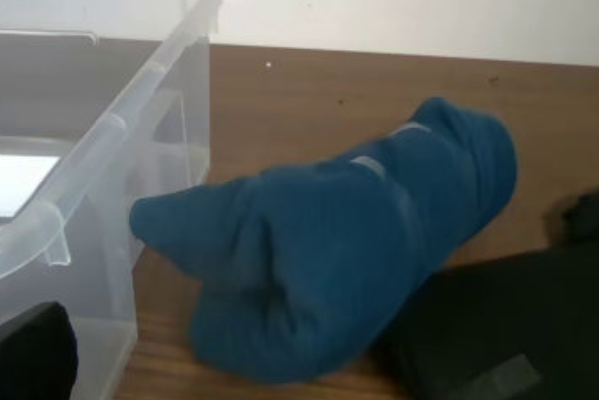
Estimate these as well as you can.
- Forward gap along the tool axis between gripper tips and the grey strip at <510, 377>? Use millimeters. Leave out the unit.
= 84
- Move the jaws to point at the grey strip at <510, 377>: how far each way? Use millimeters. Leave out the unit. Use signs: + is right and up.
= (71, -107)
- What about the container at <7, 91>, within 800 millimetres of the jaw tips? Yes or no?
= yes
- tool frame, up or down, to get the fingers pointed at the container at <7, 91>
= down
